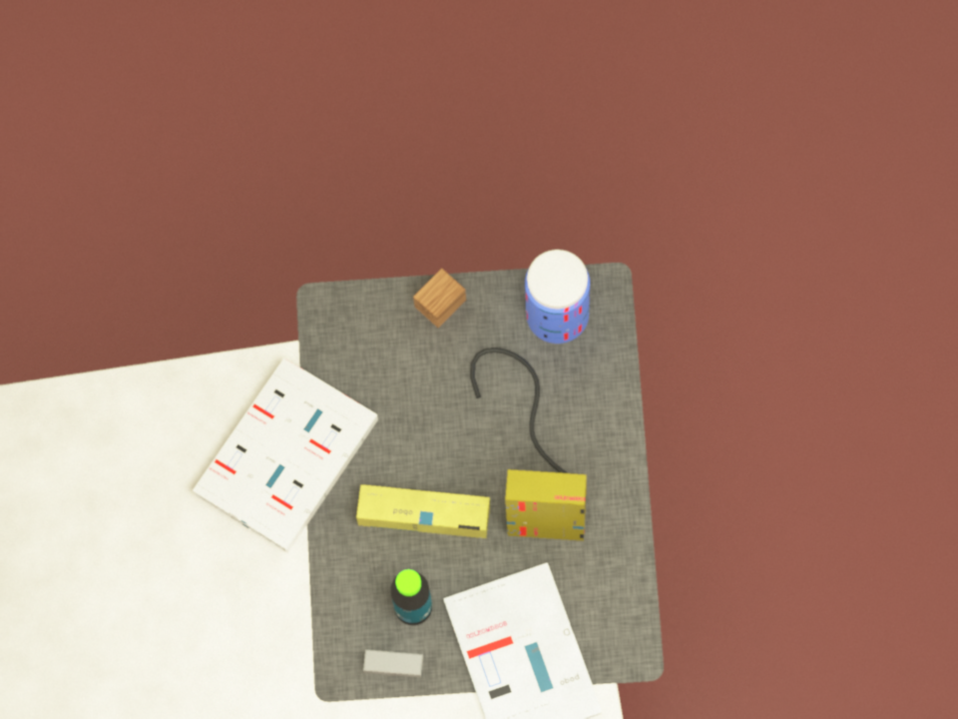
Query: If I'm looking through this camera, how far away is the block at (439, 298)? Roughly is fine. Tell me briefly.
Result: 4.0 m.
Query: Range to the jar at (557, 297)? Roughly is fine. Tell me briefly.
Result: 3.9 m from the camera.
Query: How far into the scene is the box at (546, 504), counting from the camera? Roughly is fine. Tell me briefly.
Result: Maybe 3.8 m.
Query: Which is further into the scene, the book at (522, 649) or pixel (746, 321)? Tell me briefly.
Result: Probably pixel (746, 321).
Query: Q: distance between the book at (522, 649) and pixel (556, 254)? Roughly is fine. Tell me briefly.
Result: It comes to 0.5 m.
